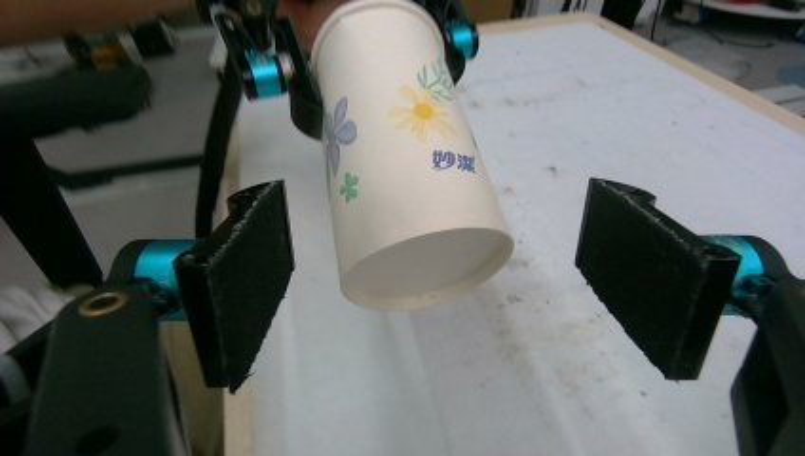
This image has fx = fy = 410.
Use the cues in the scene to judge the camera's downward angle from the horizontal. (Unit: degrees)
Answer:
around 45 degrees
